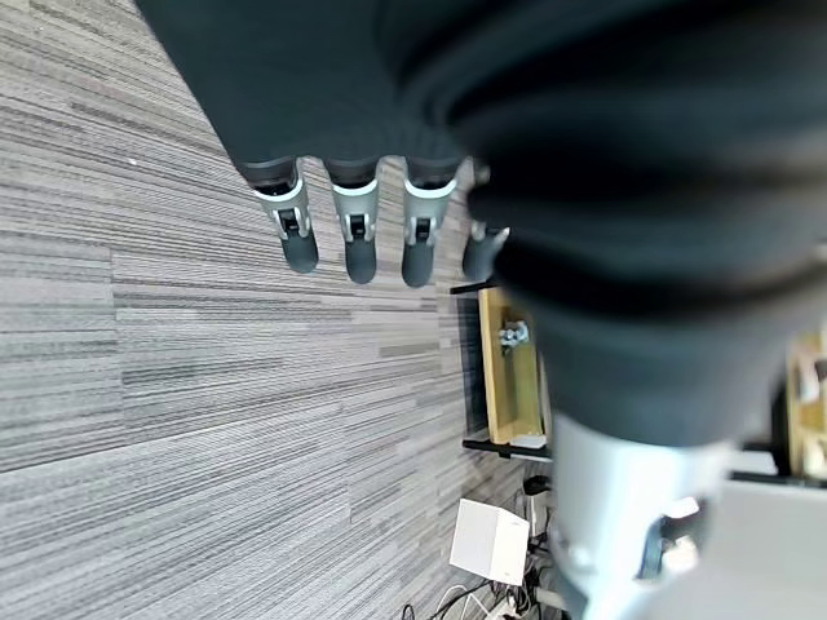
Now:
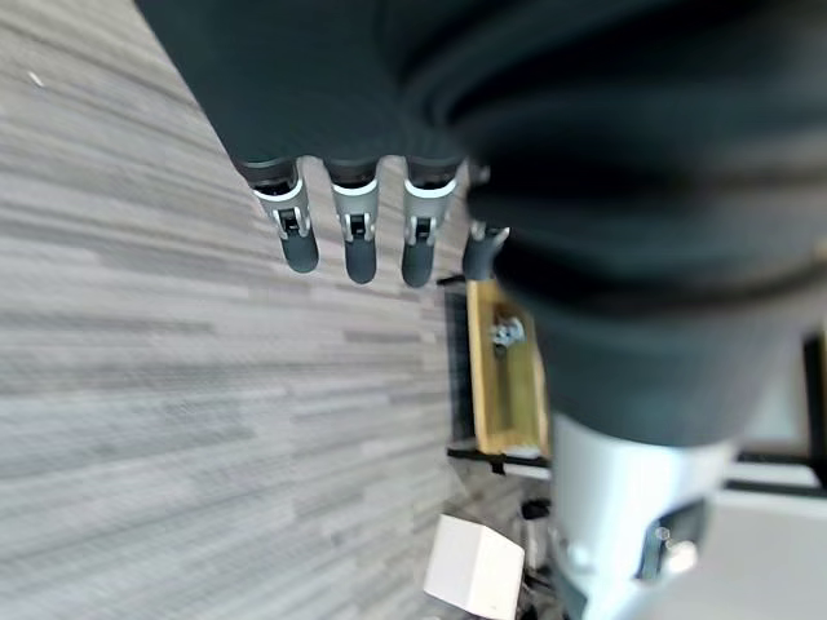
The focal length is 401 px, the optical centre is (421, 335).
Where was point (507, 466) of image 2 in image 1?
[514, 455]
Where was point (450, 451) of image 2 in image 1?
[465, 442]
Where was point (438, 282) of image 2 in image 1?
[451, 290]
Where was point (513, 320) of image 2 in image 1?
[519, 324]
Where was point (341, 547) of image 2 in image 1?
[386, 532]
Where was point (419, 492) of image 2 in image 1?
[443, 480]
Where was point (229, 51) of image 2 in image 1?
on the gripper
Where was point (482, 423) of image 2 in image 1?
[494, 418]
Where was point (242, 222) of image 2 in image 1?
hidden
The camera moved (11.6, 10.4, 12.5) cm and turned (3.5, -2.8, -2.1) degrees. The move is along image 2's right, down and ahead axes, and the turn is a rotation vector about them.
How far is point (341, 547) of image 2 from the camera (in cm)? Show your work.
Match in image 1: (386, 532)
Lens distortion: small
With the camera's turn undone = (386, 532) rotated by (-3.5, 2.8, 2.1) degrees = (397, 561)
Shift in x = 397 − 341 = 56 px
Pixels from centre = 397 − 421 = -24 px
Depth = (focal length × move right − pixels from centre × move ahead) / shift = (401 × 11.6 − (-24) × 12.5) / 56 = (4651.6 − (-300)) / 56 = 4951.6 / 56 = 88.4 cm
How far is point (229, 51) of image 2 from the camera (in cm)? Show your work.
Match in image 1: it moves with the camera, so can't triangulate
Depth by eye ≈ 6.3 cm
